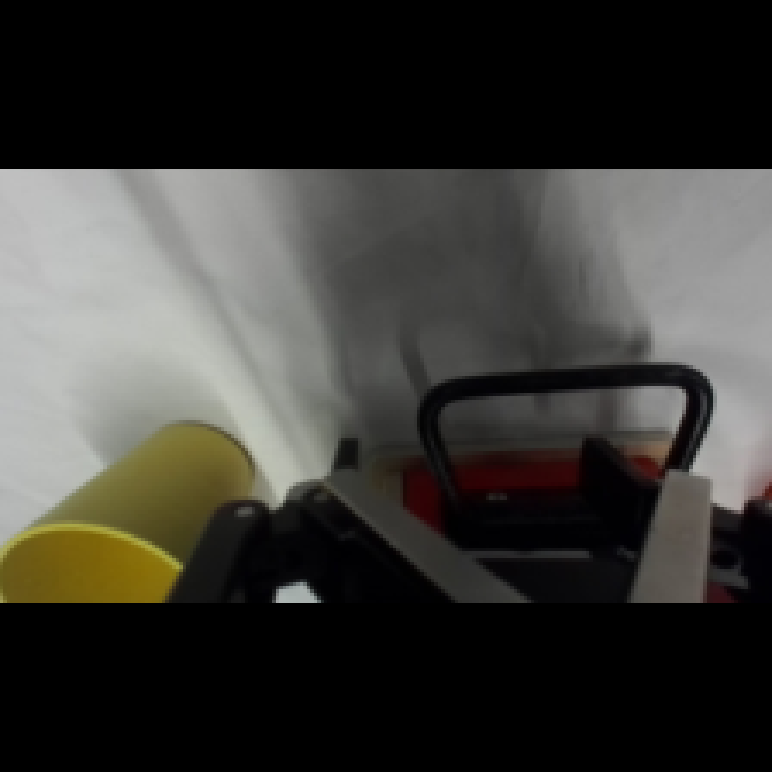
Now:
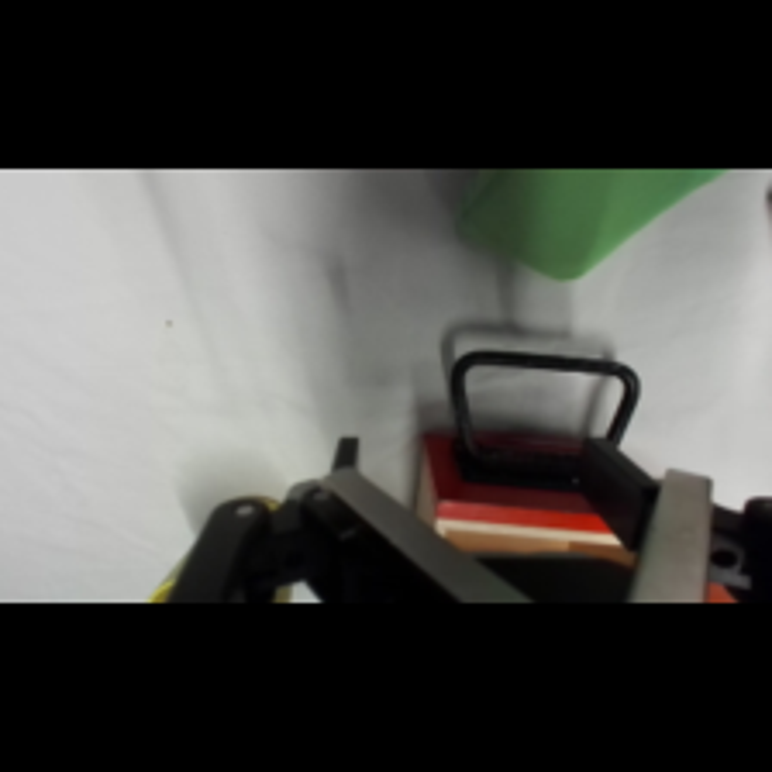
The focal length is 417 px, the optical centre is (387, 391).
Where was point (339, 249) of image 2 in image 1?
out of view
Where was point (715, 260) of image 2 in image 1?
out of view
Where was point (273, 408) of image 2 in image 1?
[171, 282]
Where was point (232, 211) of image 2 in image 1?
out of view
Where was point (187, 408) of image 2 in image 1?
[54, 302]
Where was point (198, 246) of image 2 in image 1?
out of view
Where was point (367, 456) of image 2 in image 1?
[322, 340]
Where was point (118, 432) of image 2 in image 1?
out of view
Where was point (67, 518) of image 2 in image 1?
out of view
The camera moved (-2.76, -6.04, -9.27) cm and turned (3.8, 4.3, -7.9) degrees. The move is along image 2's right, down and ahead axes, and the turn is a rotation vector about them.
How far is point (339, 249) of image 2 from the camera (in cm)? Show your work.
In image 1: out of view, so can't triangulate
Depth: about 23.3 cm
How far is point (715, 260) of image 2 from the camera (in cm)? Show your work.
In image 1: out of view, so can't triangulate
Depth: about 23.1 cm
